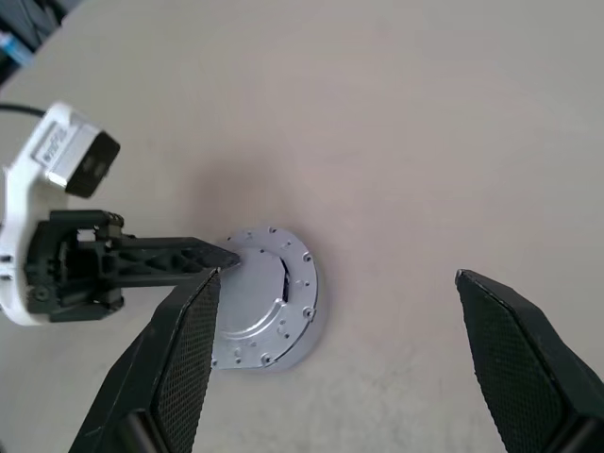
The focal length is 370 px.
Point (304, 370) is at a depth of 22.5 centimeters.
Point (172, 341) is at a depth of 7.2 centimeters.
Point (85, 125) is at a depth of 19.5 centimeters.
